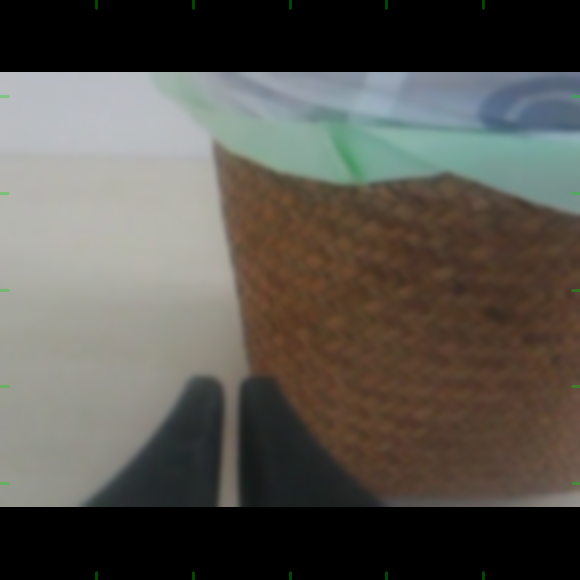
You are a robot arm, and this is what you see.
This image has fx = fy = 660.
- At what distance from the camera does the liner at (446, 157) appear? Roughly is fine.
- approx. 20 cm
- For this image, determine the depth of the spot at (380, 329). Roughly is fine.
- approx. 27 cm
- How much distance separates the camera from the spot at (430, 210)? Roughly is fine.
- approx. 22 cm
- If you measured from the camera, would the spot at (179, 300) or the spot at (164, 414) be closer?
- the spot at (164, 414)
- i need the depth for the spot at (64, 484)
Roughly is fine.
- approx. 34 cm
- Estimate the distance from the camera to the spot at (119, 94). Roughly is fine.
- approx. 63 cm
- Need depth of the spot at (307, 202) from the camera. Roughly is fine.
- approx. 24 cm
